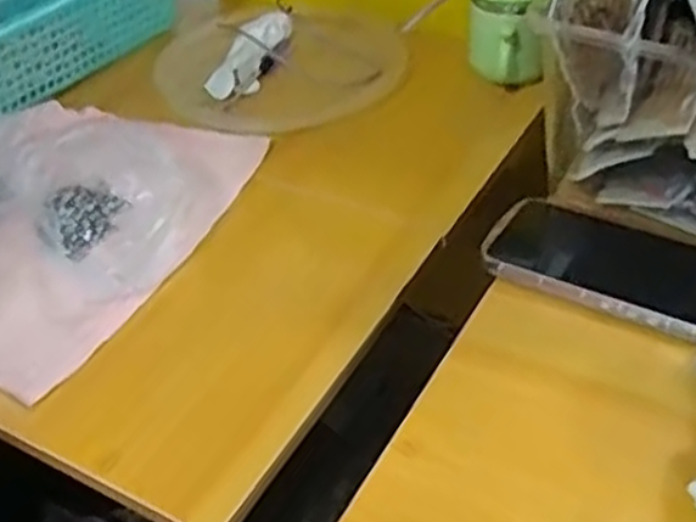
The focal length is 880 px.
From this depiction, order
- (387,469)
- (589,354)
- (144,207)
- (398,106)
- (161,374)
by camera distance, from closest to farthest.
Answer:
1. (387,469)
2. (589,354)
3. (161,374)
4. (144,207)
5. (398,106)

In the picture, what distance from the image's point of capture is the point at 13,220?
2.264ft

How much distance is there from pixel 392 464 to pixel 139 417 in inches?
6.71

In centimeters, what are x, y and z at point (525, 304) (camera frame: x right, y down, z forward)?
(10.7, 2.7, 54.3)

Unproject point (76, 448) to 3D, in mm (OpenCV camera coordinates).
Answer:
(-165, 114, 526)

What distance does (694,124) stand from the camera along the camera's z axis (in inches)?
21.25

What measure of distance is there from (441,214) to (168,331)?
22.8 centimetres

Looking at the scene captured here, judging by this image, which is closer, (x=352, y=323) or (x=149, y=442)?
(x=149, y=442)

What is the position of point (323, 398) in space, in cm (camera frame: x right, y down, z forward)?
(-1.6, 8.7, 55.6)

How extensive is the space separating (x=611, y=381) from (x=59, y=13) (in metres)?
0.583

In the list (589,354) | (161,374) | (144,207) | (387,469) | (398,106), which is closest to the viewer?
(387,469)

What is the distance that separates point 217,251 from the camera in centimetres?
67.7

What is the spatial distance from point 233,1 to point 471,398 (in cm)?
70.9

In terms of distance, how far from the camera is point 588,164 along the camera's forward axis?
0.608m

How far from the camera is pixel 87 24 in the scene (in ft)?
2.738

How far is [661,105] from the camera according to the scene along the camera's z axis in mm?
570

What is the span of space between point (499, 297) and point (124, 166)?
33.0 cm

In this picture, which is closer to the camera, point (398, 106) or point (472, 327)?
point (472, 327)

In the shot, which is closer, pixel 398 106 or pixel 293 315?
pixel 293 315

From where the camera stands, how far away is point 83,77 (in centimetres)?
86.8

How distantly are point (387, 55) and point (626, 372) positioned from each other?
0.475 meters

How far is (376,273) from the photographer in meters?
0.664

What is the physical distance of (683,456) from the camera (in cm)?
46.9
